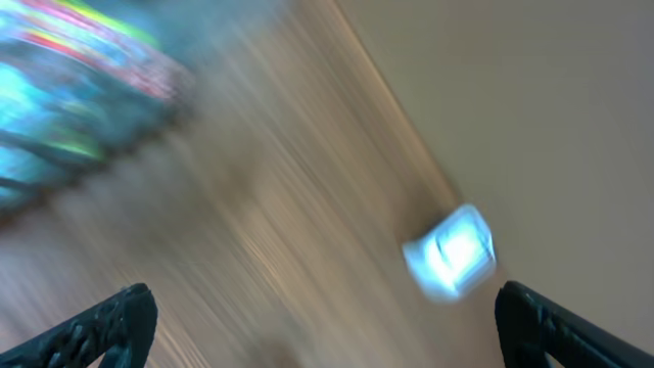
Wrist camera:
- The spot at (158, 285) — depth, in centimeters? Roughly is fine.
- 42 centimeters
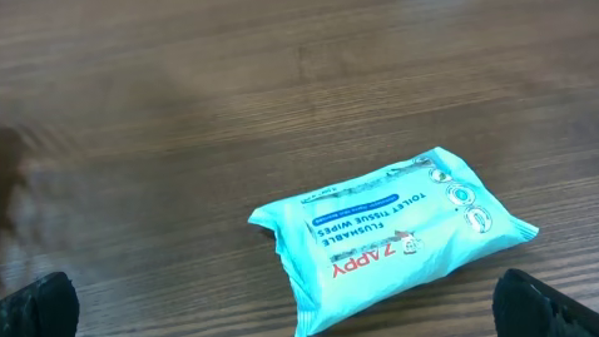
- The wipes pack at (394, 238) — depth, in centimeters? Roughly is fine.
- 21 centimeters
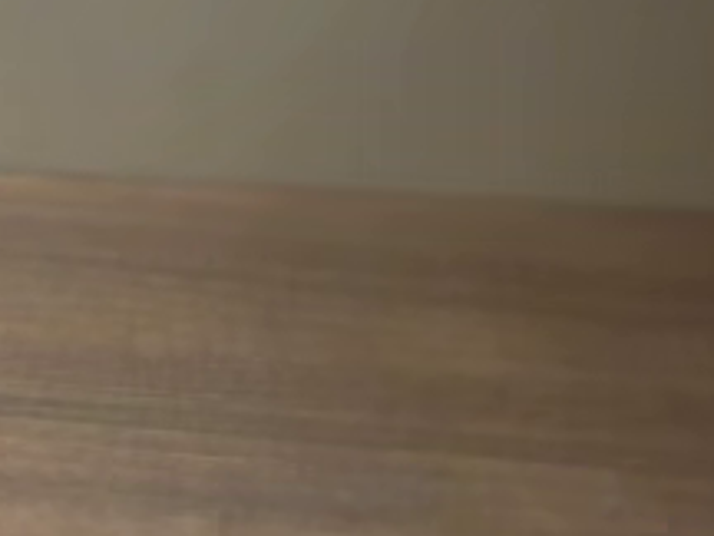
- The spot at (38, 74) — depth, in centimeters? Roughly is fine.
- 59 centimeters
